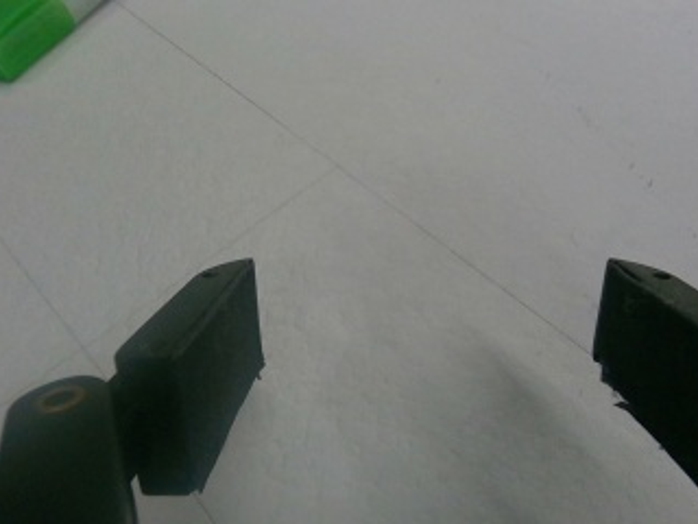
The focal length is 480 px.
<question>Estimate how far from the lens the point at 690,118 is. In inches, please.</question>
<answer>7.0 in</answer>
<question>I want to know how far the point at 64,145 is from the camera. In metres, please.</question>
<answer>0.173 m</answer>
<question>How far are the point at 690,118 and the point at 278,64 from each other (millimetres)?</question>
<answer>167 mm</answer>
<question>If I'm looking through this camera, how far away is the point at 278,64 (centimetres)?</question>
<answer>19.6 cm</answer>
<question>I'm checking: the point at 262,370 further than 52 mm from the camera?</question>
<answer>yes</answer>
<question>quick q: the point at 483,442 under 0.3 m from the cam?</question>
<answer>yes</answer>
